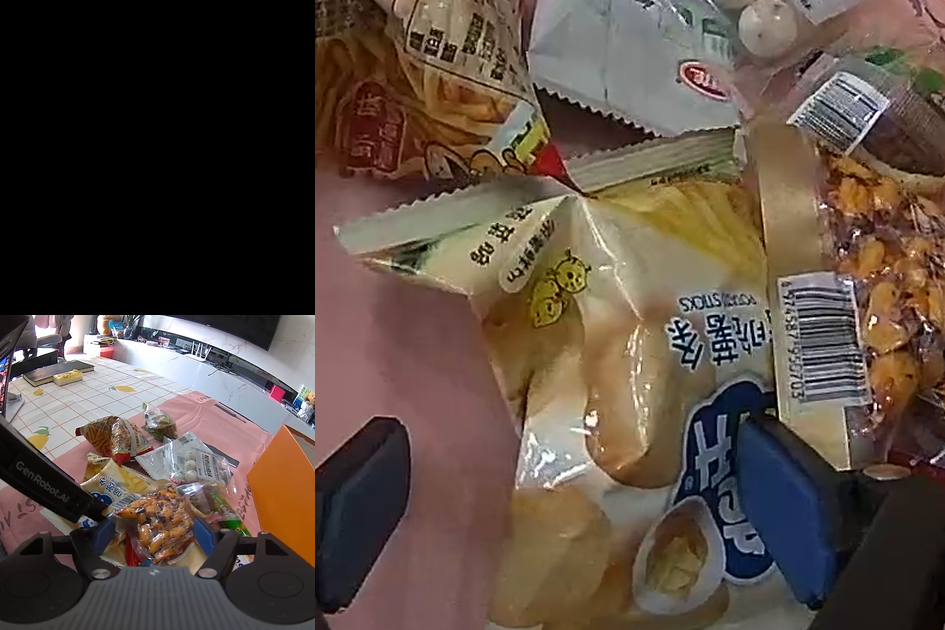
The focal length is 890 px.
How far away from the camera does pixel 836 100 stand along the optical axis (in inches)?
8.56

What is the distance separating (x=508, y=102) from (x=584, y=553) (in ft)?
0.266

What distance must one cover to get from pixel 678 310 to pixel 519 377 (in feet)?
0.095

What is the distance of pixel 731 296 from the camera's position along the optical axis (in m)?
0.161

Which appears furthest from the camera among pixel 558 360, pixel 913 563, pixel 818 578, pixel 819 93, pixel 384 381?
pixel 819 93

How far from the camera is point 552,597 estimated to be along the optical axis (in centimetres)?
13.7

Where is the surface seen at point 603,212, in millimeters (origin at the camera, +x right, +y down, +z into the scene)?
(-5, -18, 155)

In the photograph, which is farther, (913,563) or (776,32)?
(776,32)

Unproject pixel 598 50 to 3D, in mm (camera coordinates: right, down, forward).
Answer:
(-7, -64, 209)

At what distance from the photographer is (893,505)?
98 mm

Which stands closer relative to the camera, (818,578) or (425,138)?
(818,578)

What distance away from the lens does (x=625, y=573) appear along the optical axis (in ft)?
0.465

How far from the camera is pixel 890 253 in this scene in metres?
0.178

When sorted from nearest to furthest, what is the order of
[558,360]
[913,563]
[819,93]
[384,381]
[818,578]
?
1. [913,563]
2. [818,578]
3. [558,360]
4. [384,381]
5. [819,93]

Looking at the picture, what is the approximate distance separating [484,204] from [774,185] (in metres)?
0.062

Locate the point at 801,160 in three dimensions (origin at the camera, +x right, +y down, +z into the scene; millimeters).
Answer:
(37, -33, 189)

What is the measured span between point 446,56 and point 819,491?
0.099 meters

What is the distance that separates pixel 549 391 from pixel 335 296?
58mm

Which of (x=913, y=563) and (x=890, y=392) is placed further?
(x=890, y=392)

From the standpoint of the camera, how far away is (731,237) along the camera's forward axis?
0.169 metres

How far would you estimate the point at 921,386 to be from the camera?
0.540 ft

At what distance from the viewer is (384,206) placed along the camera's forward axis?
7.32 inches
